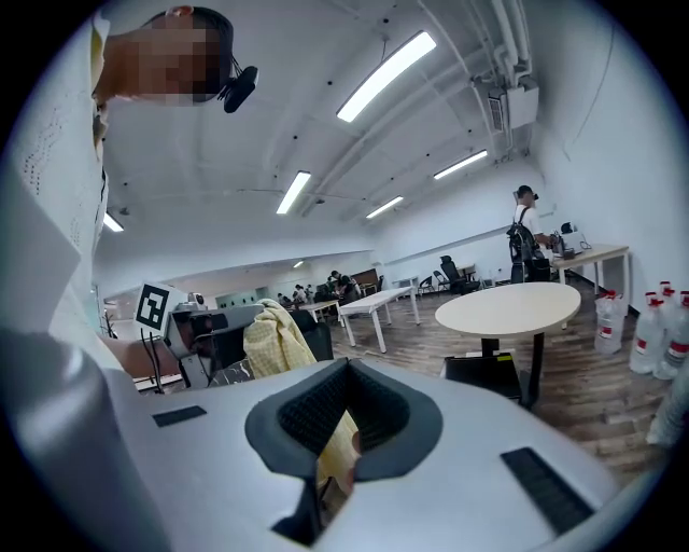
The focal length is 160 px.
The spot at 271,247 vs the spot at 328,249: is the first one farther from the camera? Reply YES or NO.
NO
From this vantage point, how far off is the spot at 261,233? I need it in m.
4.19 m
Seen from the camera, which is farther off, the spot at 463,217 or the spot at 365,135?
the spot at 463,217
